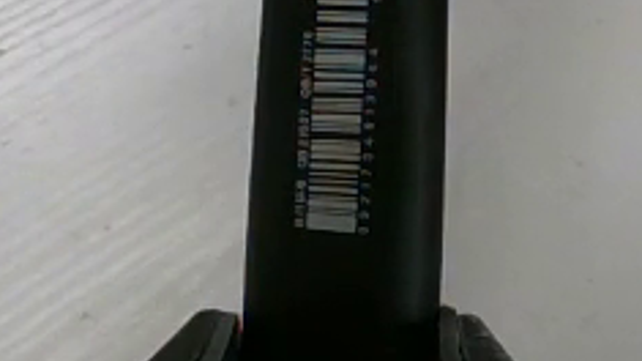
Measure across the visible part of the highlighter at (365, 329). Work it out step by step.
Real size ≈ 2.4 cm
Opposite edges: (245, 326), (436, 331)
Apparent size = √((436 − 245)² + (331 − 326)²) = 191 px
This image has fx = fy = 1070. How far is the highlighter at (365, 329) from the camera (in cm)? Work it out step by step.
Depth = focal length × real size ÷ apparent size = 1070 × 2.4 ÷ 191 = 13.4 cm
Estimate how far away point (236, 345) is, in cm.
13.0
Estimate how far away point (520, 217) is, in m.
0.30
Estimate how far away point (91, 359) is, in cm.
24.2
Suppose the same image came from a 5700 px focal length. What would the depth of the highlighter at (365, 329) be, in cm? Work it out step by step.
Depth = focal length × real size ÷ apparent size = 5700 × 2.4 ÷ 191 = 71.6 cm
